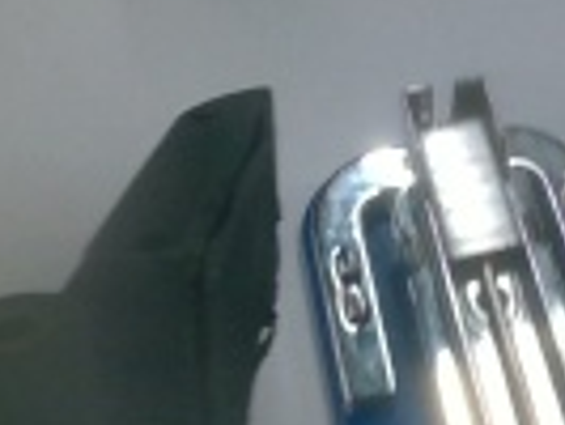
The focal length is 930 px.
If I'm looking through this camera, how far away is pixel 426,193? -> Looks like 15.5 centimetres.
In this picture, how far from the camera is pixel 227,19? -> Its depth is about 22.0 centimetres.
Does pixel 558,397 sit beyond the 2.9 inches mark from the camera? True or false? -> true
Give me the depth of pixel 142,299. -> 7.2 centimetres from the camera.
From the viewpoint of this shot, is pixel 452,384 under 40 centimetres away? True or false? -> true
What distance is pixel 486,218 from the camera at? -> Roughly 15.1 centimetres from the viewpoint.
